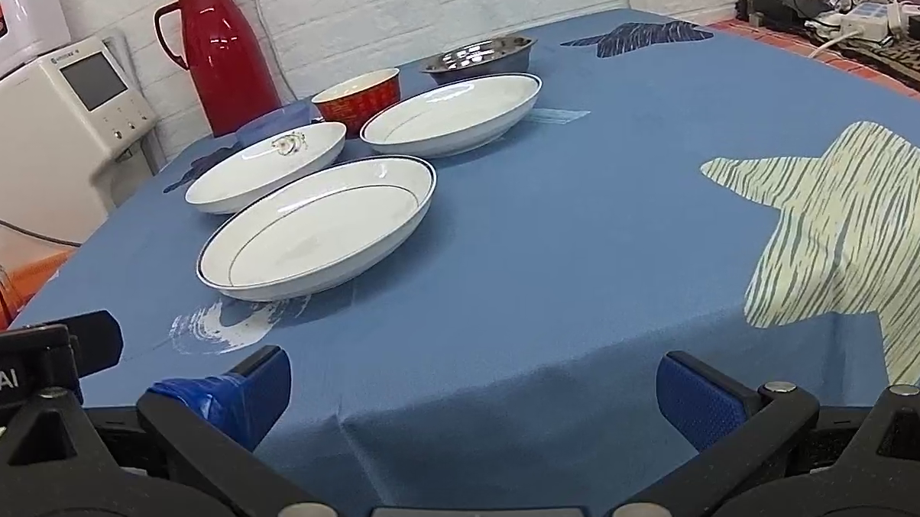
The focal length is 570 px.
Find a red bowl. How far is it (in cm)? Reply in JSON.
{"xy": [358, 99], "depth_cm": 60.6}
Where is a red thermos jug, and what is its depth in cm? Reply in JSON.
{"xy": [217, 52], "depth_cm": 87.6}
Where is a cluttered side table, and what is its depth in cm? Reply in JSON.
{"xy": [900, 29], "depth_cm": 74.1}
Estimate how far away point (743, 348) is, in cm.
23.4
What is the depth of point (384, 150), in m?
0.487
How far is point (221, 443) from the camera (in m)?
0.070
